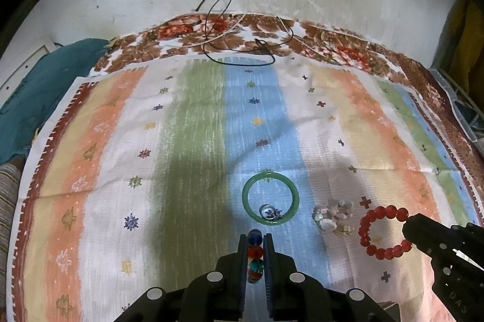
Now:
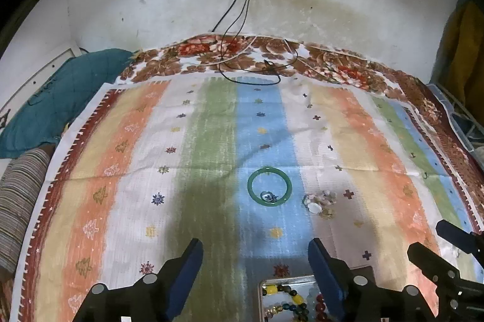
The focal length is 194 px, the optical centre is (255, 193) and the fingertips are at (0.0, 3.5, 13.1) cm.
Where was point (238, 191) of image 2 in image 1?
[231, 206]
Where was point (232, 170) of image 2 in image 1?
[222, 178]
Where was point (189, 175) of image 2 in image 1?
[166, 188]
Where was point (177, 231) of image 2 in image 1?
[158, 267]
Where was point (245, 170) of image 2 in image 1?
[238, 176]
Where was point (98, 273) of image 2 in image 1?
[79, 315]
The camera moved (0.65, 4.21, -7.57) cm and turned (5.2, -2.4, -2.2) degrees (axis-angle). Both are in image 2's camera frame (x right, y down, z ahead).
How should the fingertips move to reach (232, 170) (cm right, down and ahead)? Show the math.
In image 1: (222, 178)
Lens distortion: small
Without the rotation = (222, 178) rotated by (-5.2, 2.4, 2.2) degrees = (231, 195)
Disparity in y = 195 - 170 = 25 px
Pixels from centre = 195 - 193 = 2 px
Depth = (focal length · move down - pixels from centre · move ahead) / disparity = (194 · 4.21 - 2 · (-7.57)) / 25 = (816.74 - (-15.14)) / 25 = 831.88 / 25 = 33.3 cm
Right of the camera = (x - centre x) · depth / focal length = (232 - 255) · 33.3 / 194 = -3.9 cm
Down from the camera = (y - centre y) · depth / focal length = (170 - 193) · 33.3 / 194 = -3.9 cm
Offset = (right, down, depth) - fingertips = (-3.9, -3.9, 33.3) - (0.0, 3.5, 13.1) = (-3.9, -7.4, 20.2) cm
Between the fingers? no
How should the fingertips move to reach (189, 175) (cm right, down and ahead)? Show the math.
In image 1: (166, 188)
Lens distortion: small
Without the rotation = (166, 188) rotated by (-5.2, 2.4, 2.2) degrees = (175, 202)
Disparity in y = 202 - 175 = 27 px
Pixels from centre = 202 - 193 = 9 px
Depth = (focal length · move down - pixels from centre · move ahead) / disparity = (194 · 4.21 - 9 · (-7.57)) / 27 = (816.74 - (-68.13)) / 27 = 884.87 / 27 = 32.8 cm
Right of the camera ≈ -11.7 cm
Down from the camera ≈ -3.2 cm
Offset = (right, down, depth) - fingertips = (-11.7, -3.2, 32.8) - (0.0, 3.5, 13.1) = (-11.7, -6.7, 19.7) cm
Between the fingers? no
